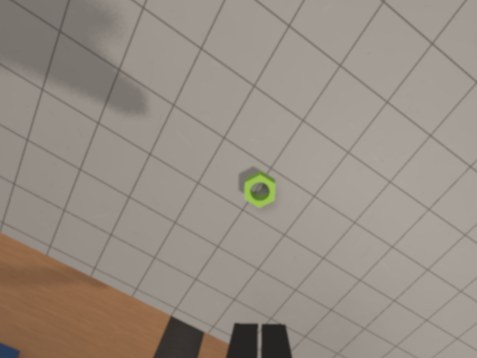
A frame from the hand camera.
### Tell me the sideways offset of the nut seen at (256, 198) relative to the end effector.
left by 0.6cm

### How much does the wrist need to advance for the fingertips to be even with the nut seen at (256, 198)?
17.8cm

